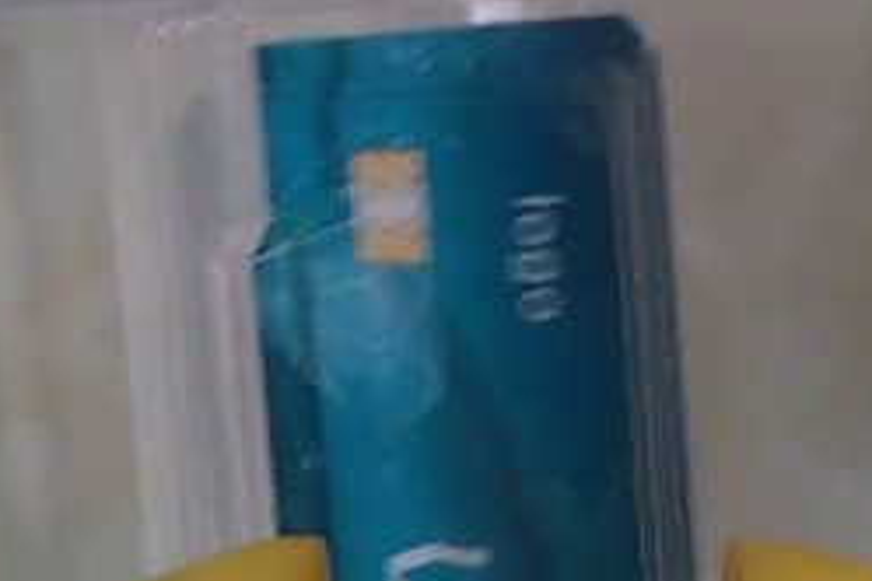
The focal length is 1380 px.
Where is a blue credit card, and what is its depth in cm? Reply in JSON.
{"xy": [464, 260], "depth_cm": 12.8}
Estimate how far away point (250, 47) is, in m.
0.18
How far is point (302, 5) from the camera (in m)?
0.18
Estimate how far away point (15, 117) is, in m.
0.18
